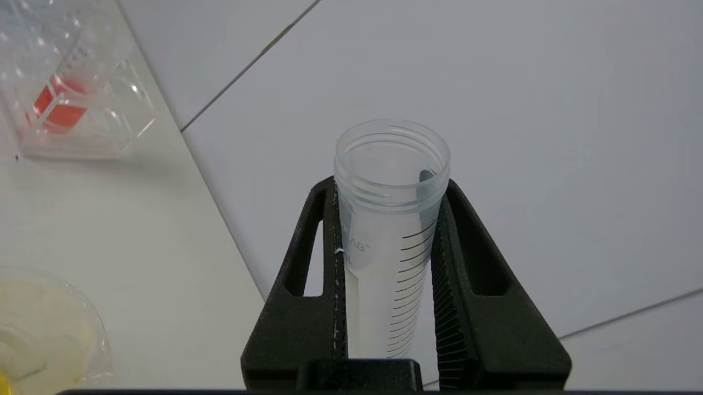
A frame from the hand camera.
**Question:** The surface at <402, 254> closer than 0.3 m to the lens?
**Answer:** yes

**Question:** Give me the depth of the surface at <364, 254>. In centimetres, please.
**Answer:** That's 15.7 cm.

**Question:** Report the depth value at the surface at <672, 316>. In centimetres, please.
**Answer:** Depth: 27.8 cm.

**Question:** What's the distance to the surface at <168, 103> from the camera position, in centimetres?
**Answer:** Estimated at 46.2 cm.

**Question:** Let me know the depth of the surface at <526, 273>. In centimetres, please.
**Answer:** I'd say 31.7 cm.

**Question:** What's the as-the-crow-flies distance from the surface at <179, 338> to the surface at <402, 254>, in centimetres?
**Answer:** Somewhere around 25.2 cm.

